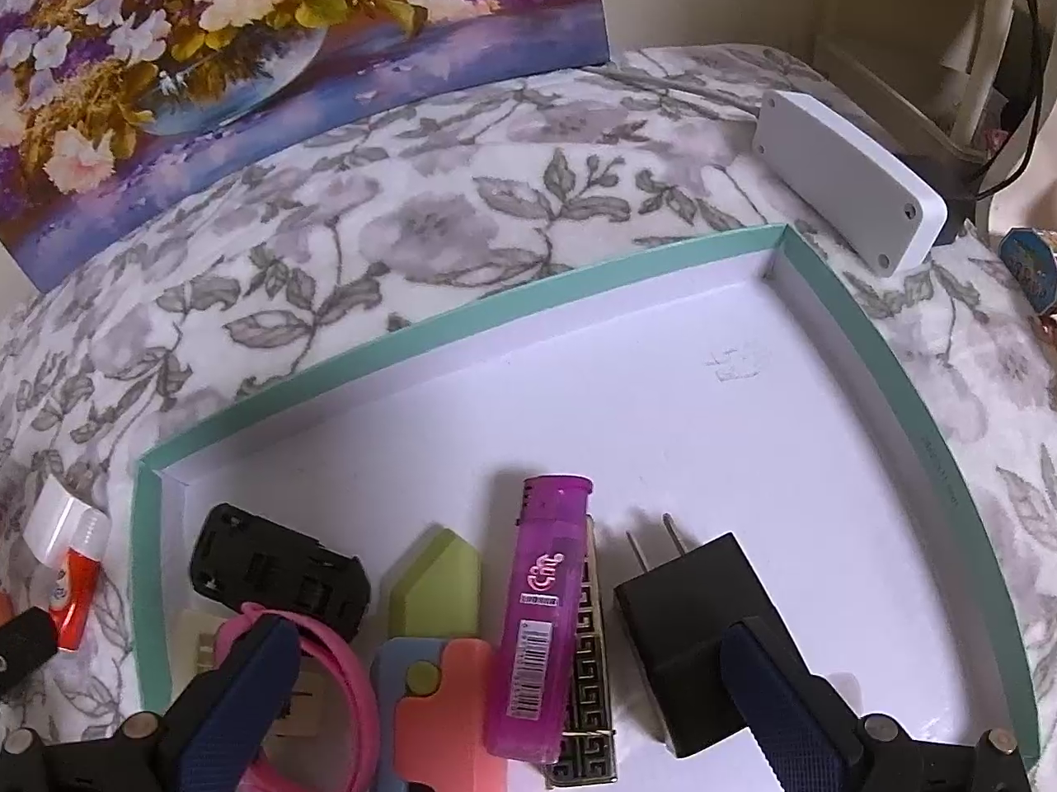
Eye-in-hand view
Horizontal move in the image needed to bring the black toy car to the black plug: right.
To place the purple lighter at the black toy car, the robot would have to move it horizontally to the left in the image.
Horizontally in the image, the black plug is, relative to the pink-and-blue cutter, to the right.
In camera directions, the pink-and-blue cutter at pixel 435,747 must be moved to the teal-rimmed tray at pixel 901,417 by 16 cm right, 9 cm up and 1 cm forward.
